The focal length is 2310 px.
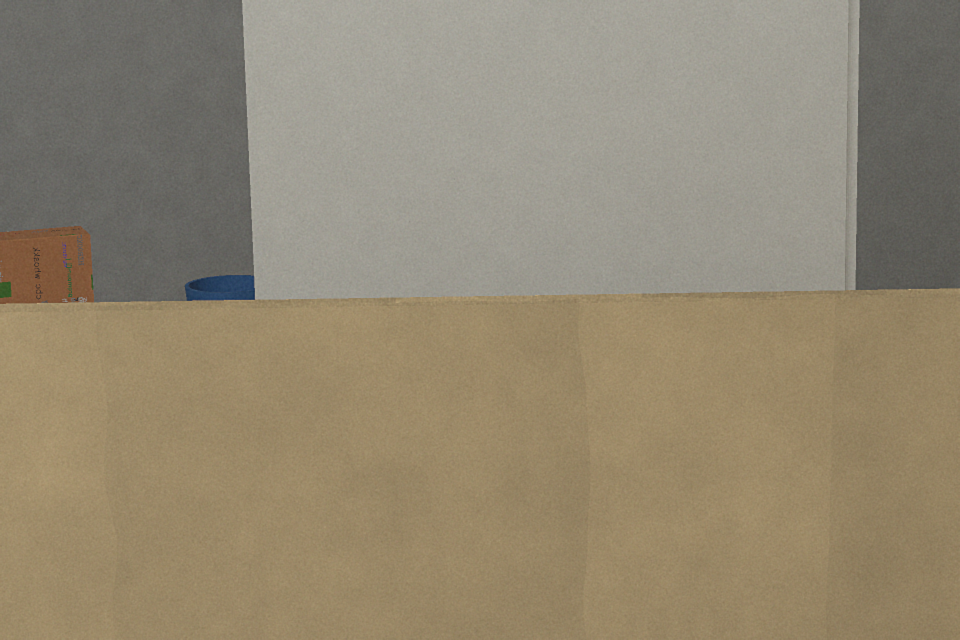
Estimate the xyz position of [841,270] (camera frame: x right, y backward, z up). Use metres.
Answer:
(0.239, -1.529, 0.033)

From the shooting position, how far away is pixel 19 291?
1.717m

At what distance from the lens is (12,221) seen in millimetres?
4428

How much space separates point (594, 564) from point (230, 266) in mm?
3494

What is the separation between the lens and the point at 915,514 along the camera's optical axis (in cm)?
114.0

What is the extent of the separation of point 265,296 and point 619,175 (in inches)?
10.22

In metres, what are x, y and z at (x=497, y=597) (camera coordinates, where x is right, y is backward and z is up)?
(0.009, -1.154, -0.138)

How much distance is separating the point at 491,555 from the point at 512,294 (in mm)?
439

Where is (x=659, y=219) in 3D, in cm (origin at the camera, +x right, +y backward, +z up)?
(11.9, -154.1, 6.7)

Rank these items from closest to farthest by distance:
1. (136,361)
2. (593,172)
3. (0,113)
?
(136,361)
(593,172)
(0,113)

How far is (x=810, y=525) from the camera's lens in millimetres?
1142

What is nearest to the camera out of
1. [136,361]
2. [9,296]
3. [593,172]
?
[136,361]

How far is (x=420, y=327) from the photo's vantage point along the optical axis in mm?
1125

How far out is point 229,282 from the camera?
1.842 metres

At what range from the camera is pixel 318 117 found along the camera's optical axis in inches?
61.47

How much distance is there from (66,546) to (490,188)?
1.626 ft

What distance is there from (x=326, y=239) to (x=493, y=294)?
120mm

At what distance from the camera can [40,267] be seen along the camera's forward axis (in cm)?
171.8

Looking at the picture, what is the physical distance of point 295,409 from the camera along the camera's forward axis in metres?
1.136

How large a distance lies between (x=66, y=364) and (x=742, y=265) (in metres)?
0.556

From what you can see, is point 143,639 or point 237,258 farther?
point 237,258

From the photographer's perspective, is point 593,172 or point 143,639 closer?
point 143,639

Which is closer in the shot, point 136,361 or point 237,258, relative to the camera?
point 136,361
